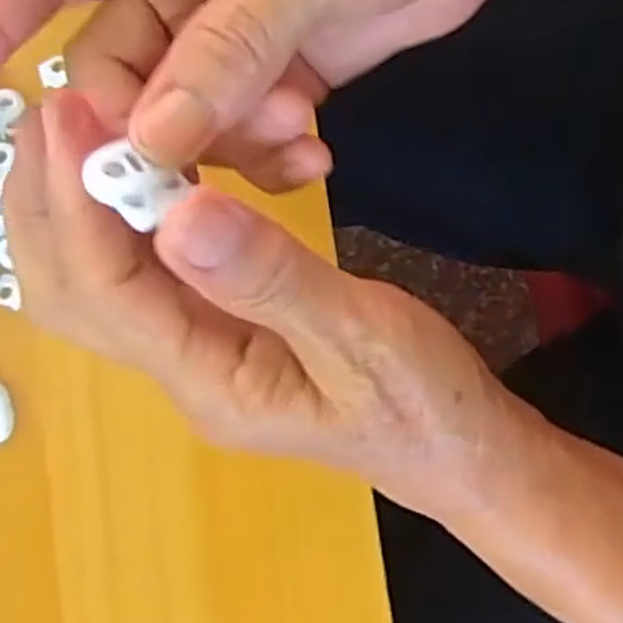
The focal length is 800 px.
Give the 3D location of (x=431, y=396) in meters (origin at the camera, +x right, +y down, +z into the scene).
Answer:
(0.031, 0.021, 0.207)

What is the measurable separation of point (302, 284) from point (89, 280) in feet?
0.161

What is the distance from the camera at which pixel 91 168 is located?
181 mm

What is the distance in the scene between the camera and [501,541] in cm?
23.3

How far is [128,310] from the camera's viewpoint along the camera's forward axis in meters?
0.193

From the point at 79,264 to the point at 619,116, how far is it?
1.008 feet

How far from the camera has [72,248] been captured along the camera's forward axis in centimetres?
18.9

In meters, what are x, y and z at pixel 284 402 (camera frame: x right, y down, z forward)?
(-0.006, 0.021, 0.201)

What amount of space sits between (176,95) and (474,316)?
0.674 m

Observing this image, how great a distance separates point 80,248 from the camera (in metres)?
0.187

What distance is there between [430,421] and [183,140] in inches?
3.69

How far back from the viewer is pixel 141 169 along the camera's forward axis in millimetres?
184

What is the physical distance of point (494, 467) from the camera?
0.222 metres

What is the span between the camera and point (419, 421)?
208 mm

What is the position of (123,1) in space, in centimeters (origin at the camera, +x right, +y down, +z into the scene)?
(-4.9, -8.1, 20.5)

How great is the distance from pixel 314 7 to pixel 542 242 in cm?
29.0

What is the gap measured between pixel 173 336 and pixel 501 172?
270 millimetres

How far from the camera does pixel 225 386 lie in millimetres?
199
